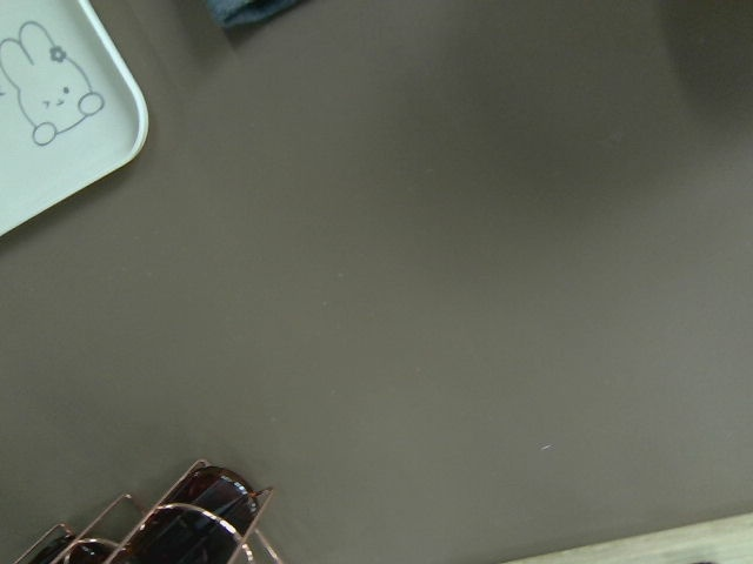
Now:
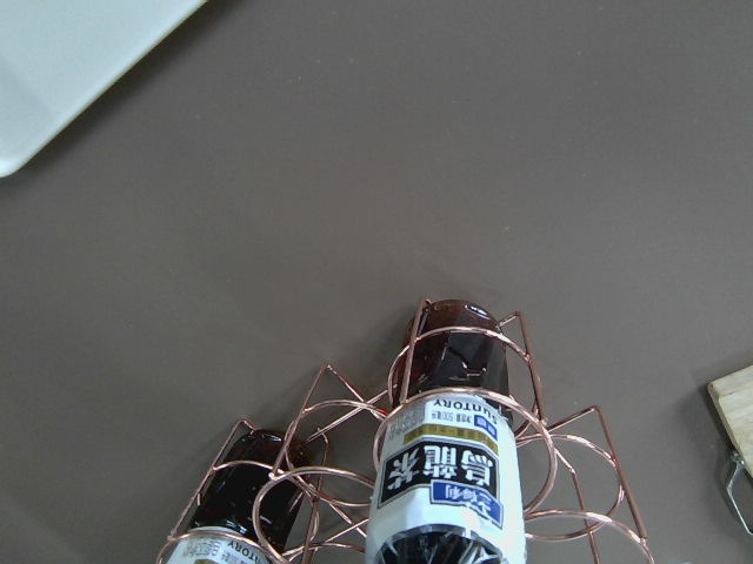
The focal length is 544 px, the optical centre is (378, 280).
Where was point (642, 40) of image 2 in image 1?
[340, 325]
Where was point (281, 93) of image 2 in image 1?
[71, 296]
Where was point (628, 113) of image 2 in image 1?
[331, 373]
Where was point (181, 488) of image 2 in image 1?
out of view
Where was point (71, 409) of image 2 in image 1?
out of view
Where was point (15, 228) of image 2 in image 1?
out of view
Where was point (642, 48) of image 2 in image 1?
[340, 331]
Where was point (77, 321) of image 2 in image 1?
out of view
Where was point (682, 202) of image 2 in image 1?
[375, 448]
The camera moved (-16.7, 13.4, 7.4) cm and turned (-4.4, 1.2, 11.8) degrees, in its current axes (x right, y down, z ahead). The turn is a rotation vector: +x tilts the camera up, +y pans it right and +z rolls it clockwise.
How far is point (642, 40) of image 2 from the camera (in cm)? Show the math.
Same point in image 1: (340, 325)
Lens distortion: small
Without the rotation = (340, 325) rotated by (4.4, -1.2, -11.8) degrees = (334, 291)
Disparity in x = 334 − 642 = -308 px
Pixels from centre = 334 − 378 = -44 px
Depth = (focal length × move right − pixels from centre × move ahead) / disparity = (544 × (-16.7) − (-44) × 7.4) / (-308) = (-9084.8 − (-325.6)) / (-308) = -8759.2 / (-308) = 28.4 cm
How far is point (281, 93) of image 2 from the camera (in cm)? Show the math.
Same point in image 1: (71, 296)
Lens distortion: small
Without the rotation = (71, 296) rotated by (4.4, -1.2, -11.8) degrees = (63, 319)
Disparity in y = 319 − 93 = 226 px
Pixels from centre = 319 − 280 = 39 px
Depth = (focal length × move down − pixels from centre × move ahead) / disparity = (544 × 13.4 − 39 × 7.4) / 226 = (7289.6 − 288.6) / 226 = 7001 / 226 = 31.0 cm
